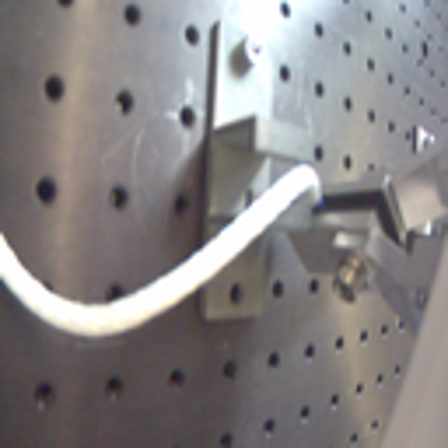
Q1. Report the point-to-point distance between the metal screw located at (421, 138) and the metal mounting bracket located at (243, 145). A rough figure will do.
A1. roughly 18cm

